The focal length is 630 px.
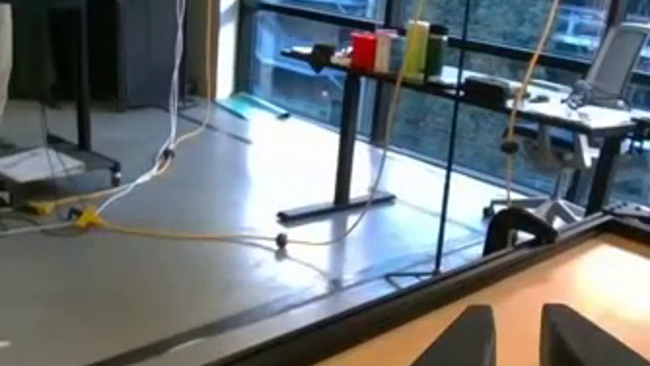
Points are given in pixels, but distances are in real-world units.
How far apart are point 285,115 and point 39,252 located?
2336 millimetres

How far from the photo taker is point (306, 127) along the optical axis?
185.34 inches

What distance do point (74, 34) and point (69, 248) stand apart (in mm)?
1251

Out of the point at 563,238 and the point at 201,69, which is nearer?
the point at 563,238

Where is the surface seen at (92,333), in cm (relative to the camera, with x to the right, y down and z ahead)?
(-67.3, 44.9, 198.3)

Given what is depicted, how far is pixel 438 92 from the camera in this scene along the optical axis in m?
2.188

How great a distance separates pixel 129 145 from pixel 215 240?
134.0cm

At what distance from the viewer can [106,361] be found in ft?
6.076

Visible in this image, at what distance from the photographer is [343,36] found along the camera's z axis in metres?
4.140

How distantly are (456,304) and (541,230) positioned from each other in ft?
0.589

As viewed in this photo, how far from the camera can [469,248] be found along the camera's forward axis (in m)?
2.777

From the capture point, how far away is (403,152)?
409.5 cm

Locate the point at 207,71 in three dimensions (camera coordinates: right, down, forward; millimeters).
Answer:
(-781, -763, 4614)

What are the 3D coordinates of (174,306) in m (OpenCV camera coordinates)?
(-0.482, 0.408, 2.164)

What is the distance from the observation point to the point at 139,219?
2819mm

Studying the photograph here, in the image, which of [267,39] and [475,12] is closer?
[475,12]

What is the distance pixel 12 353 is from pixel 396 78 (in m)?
1.446

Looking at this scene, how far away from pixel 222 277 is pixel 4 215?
3.308ft

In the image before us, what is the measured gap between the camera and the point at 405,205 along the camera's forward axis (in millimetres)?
3340

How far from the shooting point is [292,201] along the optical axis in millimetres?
3198

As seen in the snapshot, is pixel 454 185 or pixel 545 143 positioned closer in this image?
pixel 545 143

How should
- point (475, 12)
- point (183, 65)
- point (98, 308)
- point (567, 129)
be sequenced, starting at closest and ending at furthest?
point (567, 129) → point (98, 308) → point (475, 12) → point (183, 65)

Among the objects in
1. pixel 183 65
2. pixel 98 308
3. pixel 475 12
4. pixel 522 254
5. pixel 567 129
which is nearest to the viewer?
pixel 522 254
